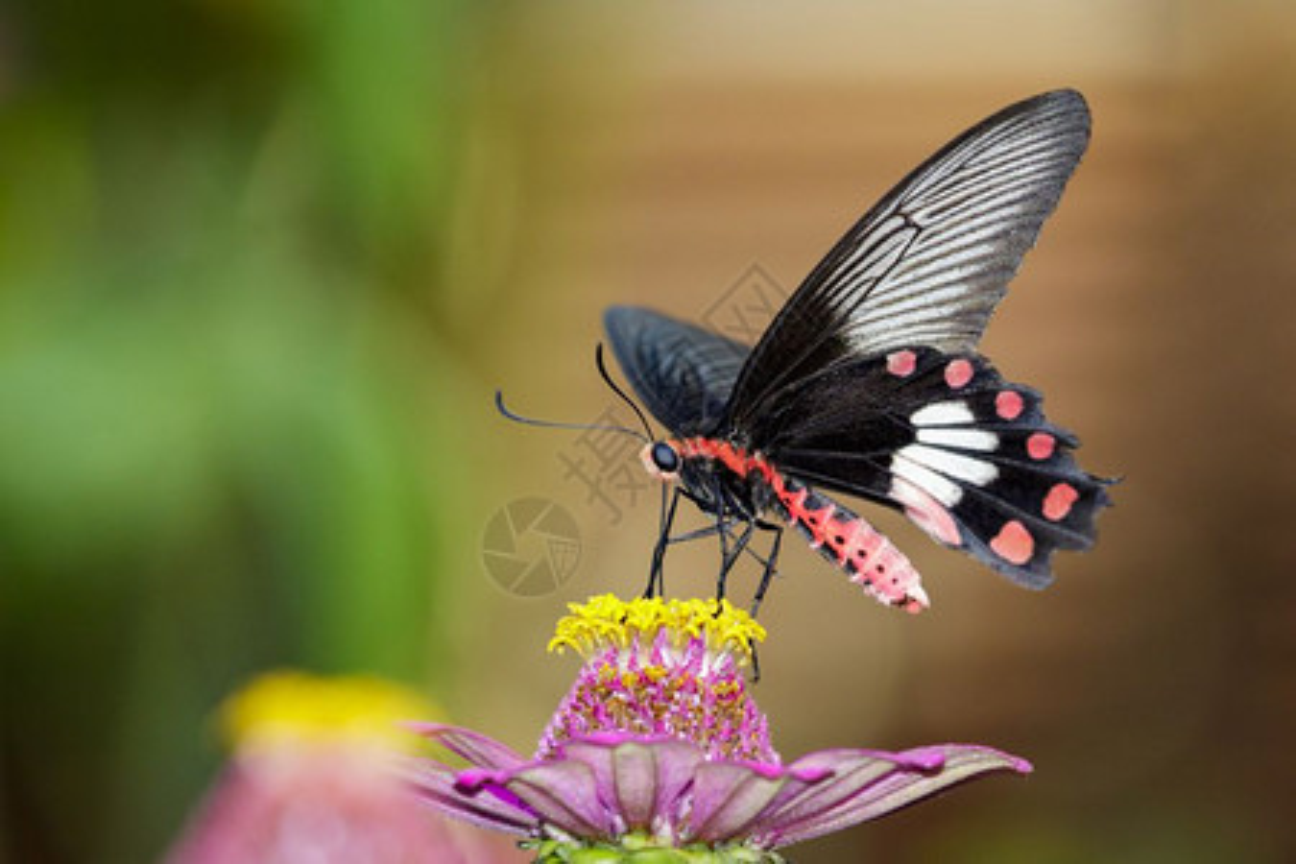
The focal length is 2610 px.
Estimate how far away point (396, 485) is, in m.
0.35
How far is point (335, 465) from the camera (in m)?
0.35
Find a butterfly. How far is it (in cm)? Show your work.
Location: (882, 384)
Edges: (652, 591), (1084, 102)
Apparent span = sqrt((1084 - 652)^2 + (591 - 102)^2) = 652 px
True span ≈ 6.6 cm
Distance = focal length * true span / apparent span = 2610 * 6.6 / 652 = 26.4 cm
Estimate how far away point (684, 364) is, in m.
0.30
